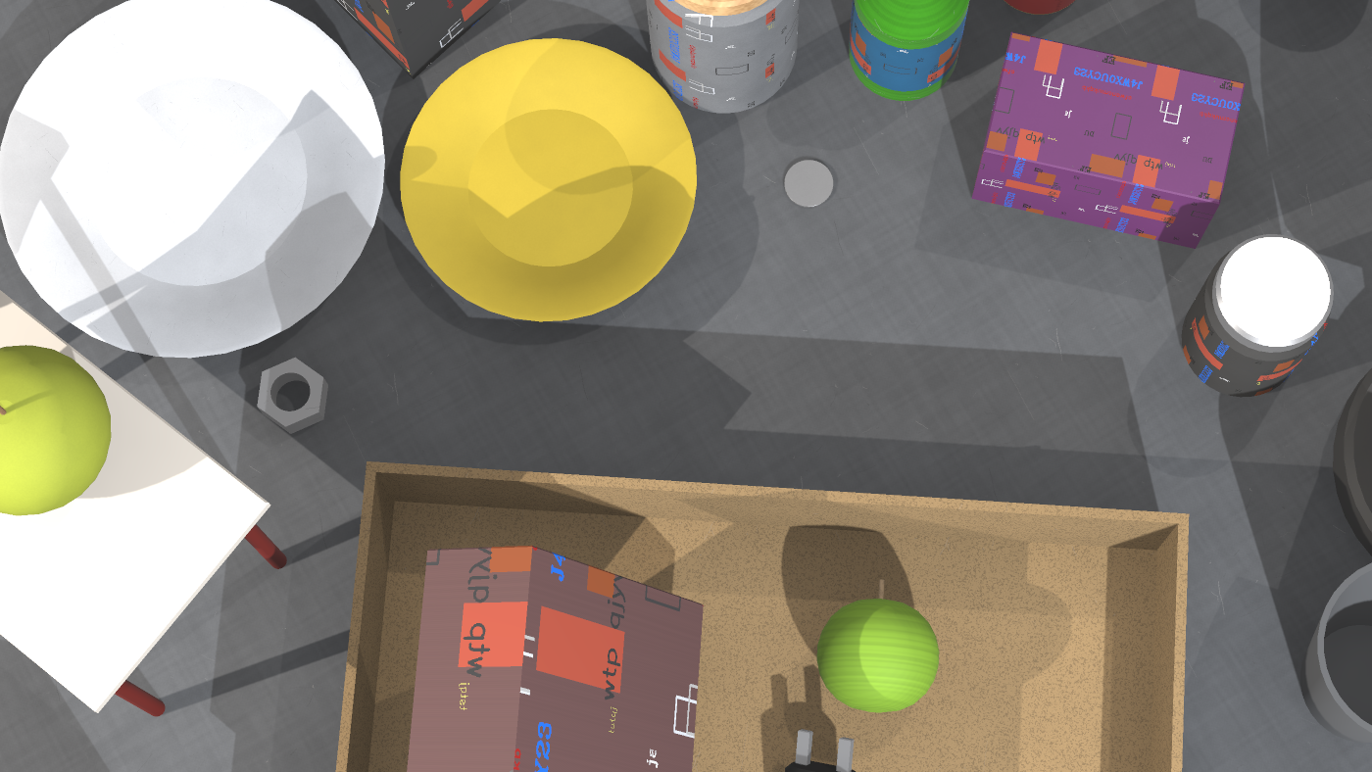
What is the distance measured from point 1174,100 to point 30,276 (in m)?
0.59

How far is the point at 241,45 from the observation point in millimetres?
1463

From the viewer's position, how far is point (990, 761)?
4.502 feet

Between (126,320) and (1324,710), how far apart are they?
2.083ft

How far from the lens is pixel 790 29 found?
1.39 meters

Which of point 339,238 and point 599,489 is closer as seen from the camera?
point 599,489

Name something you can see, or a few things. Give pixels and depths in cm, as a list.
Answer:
- coin (808, 183): 144.7 cm
- jar (1257, 314): 132.2 cm

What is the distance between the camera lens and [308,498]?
55.73 inches

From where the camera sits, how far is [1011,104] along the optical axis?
1.37 meters

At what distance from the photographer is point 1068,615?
4.556 feet

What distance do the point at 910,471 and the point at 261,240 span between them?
1.185ft

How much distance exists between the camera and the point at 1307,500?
1.40 meters

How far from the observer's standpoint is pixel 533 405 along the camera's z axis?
1424 mm

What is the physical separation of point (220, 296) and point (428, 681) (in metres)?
0.29

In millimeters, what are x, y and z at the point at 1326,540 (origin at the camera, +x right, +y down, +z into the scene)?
(326, 79, 1398)

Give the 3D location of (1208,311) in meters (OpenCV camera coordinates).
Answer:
(0.256, -0.037, 1.343)
